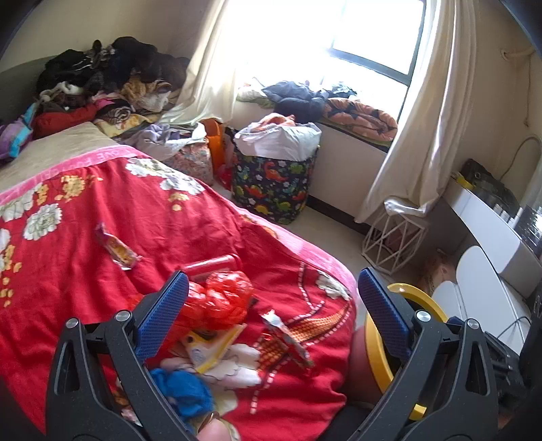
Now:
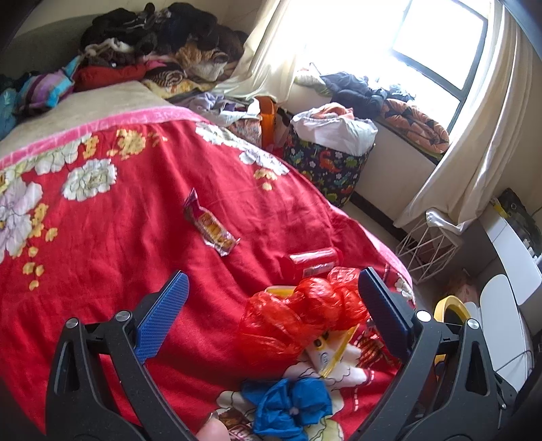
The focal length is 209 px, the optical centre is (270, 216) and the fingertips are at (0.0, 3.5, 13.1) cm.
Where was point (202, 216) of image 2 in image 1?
[109, 240]
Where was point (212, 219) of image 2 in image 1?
[118, 242]
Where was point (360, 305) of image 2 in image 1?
[226, 305]
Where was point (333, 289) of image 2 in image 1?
[202, 291]
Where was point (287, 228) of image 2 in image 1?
[191, 242]
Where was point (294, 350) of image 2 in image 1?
[164, 345]
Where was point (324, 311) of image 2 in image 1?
[185, 310]
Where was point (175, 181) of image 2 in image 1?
[99, 215]
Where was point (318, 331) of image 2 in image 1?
[184, 328]
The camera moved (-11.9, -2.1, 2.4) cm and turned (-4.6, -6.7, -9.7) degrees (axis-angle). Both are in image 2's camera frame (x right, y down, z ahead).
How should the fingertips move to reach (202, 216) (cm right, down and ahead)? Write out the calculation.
Same point in image 1: (109, 240)
Lens distortion: too large to triangulate
Depth ≈ 22.3 cm
Right of the camera ≈ -7.6 cm
Down from the camera ≈ 0.0 cm
From the fingertips = (right, down, depth) - fingertips = (-7.6, 0.0, 22.3) - (0.0, 3.5, 13.1) = (-7.6, -3.5, 9.2) cm
Would the fingertips close on that exact spot? no
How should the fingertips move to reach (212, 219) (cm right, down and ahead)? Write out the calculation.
Same point in image 1: (118, 242)
Lens distortion: too large to triangulate
Depth ≈ 23.4 cm
Right of the camera ≈ -6.7 cm
Down from the camera ≈ 0.5 cm
From the fingertips = (right, down, depth) - fingertips = (-6.7, 0.5, 23.4) - (0.0, 3.5, 13.1) = (-6.7, -3.0, 10.3) cm
Would the fingertips close on that exact spot? no
